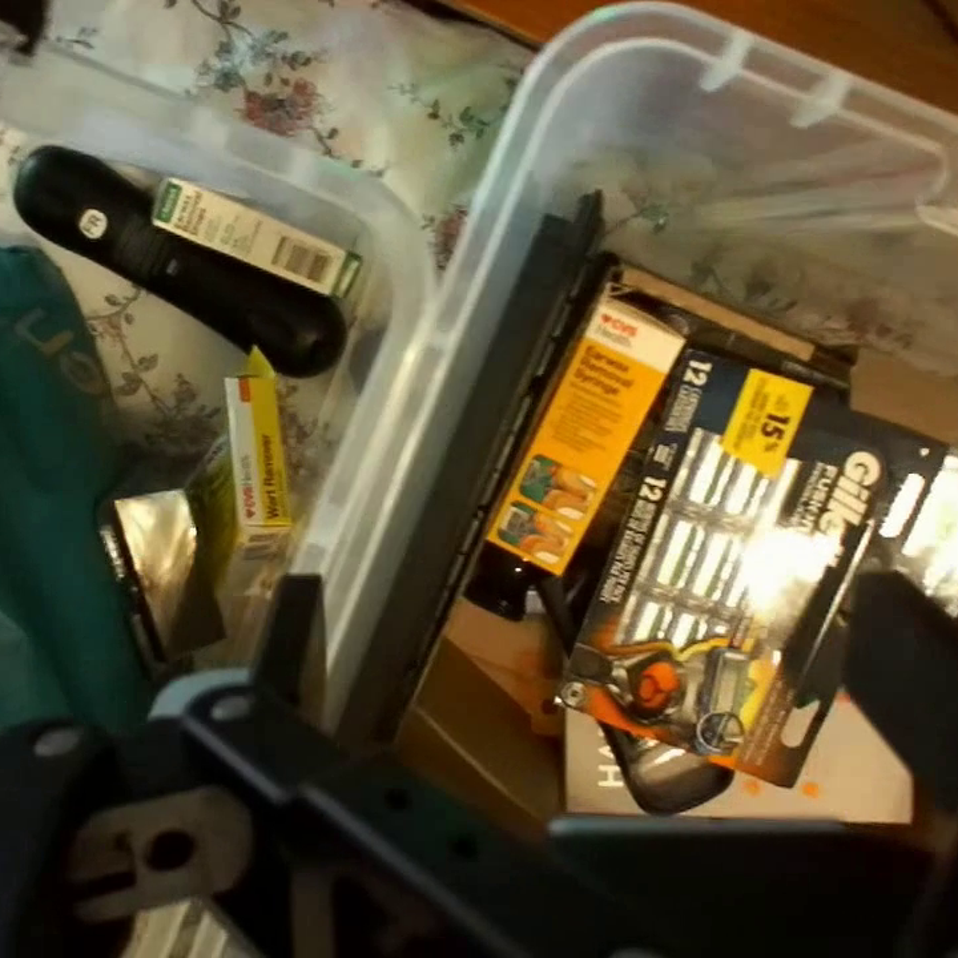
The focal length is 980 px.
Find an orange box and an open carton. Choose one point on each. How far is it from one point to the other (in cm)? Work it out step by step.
Orange box: at (587, 433), depth ~ 46.6 cm
Open carton: at (906, 393), depth ~ 43.3 cm
Gap across the image ~ 13.7 cm
Depth gap = 46.6 - 43.3 = 3.3 cm
Straight-line distance = sqrt(gap across the image**2 + depth gap**2) = sqrt(13.7**2 + 3.3**2) = 14.1 cm
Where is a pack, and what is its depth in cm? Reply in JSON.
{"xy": [723, 534], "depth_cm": 49.2}
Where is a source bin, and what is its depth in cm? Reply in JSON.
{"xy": [829, 113], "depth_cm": 27.8}
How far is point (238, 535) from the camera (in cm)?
47.0
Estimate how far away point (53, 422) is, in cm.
48.7
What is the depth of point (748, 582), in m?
0.496
